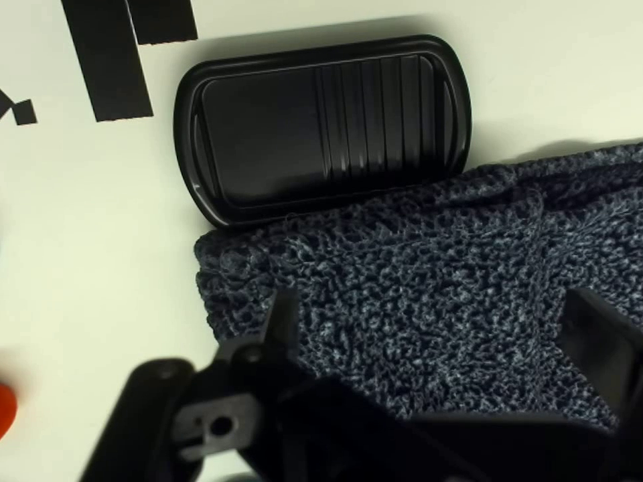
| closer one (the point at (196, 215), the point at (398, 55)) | the point at (398, 55) |
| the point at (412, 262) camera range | 44.1 cm |
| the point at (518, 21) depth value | 43.8 cm |
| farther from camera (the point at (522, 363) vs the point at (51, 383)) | the point at (51, 383) |
